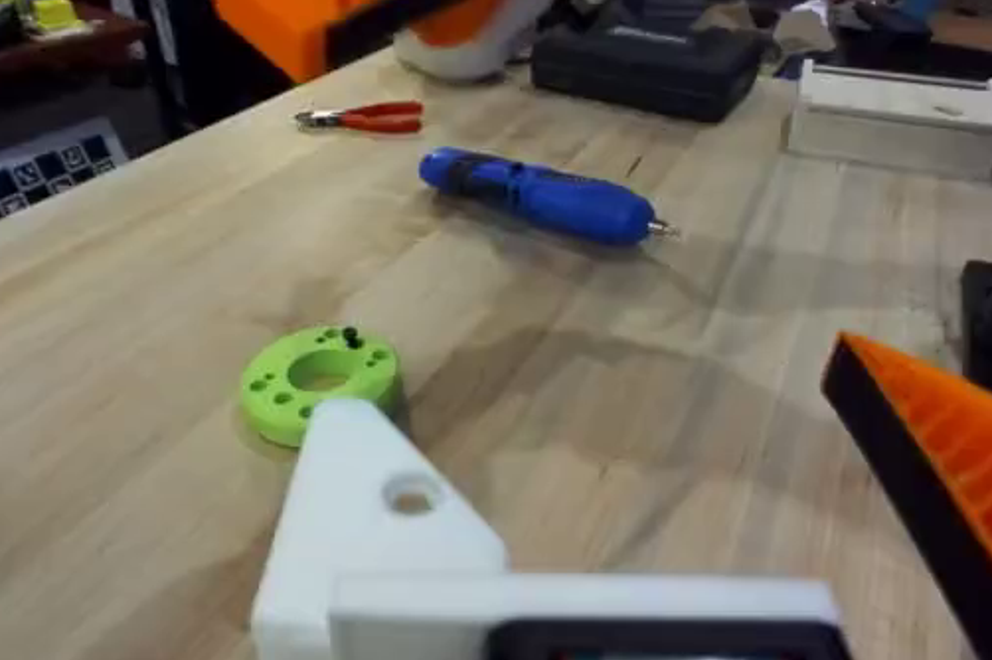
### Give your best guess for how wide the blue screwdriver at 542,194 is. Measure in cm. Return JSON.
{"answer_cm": 4.7}

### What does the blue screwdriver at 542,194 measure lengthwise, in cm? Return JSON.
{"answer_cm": 22.0}

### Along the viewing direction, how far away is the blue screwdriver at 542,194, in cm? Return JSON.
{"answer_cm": 55.7}

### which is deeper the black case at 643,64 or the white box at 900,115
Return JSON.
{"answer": "black case"}

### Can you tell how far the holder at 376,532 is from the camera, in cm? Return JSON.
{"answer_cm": 12.7}

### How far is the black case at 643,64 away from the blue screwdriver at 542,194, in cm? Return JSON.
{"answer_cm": 29.5}

